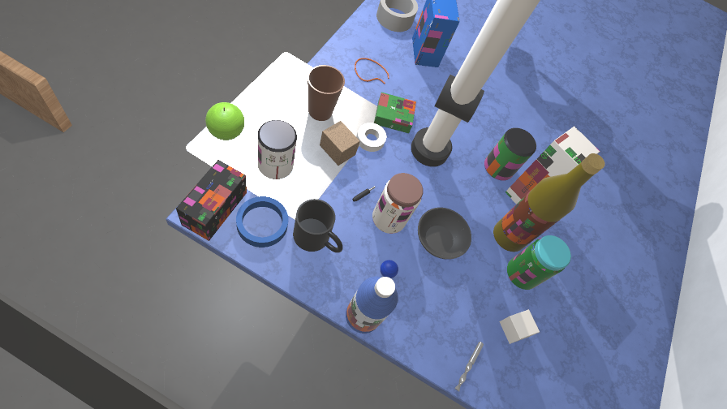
How far is the bowl at column 444, row 233 from where the picture was taken, in centimeters? Digits only.
Answer:
99.2
Estimate how far from the lens the bottle at column 372, row 304 is. Answer in centimeters. Digits only.
Answer:
74.9
Determine the additional camera distance of the box at column 212, row 200 over the surface at column 379, row 284. Answer in centimeters. Digits only.
Answer:
12.3
Not the pixel distance, the real one: how far is the bottle at column 372, row 304 from the box at column 212, row 200, in centimeters? Digits only.
Answer:
34.4
